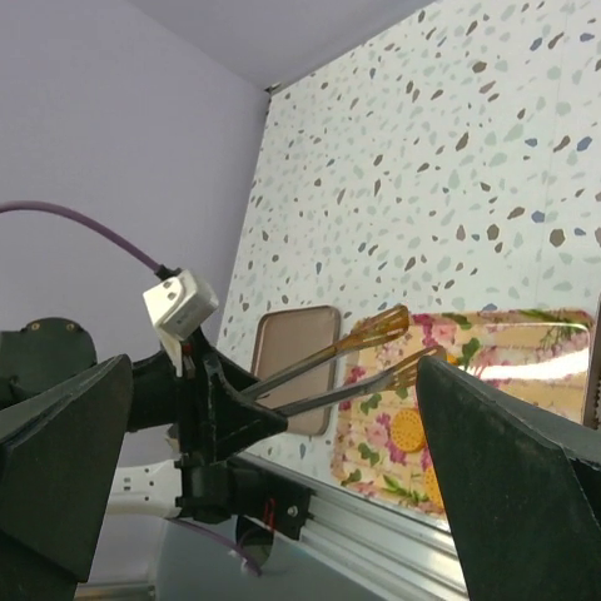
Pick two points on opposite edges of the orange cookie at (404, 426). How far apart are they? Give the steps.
Physical size: about 4.5 cm
Edges: (401, 411), (411, 451)
Size in the image = sqrt((411 - 401)^2 + (451 - 411)^2) = 41 px
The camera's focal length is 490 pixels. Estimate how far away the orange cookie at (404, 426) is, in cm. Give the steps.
Distance from the camera = focal length * physical size / size in the image = 490 * 4.5 / 41 = 53.8 cm
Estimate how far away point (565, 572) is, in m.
0.073
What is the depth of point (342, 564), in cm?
58.4
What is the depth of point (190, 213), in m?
0.983
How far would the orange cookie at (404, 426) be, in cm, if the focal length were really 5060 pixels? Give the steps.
Distance from the camera = focal length * physical size / size in the image = 5060 * 4.5 / 41 = 555.4 cm
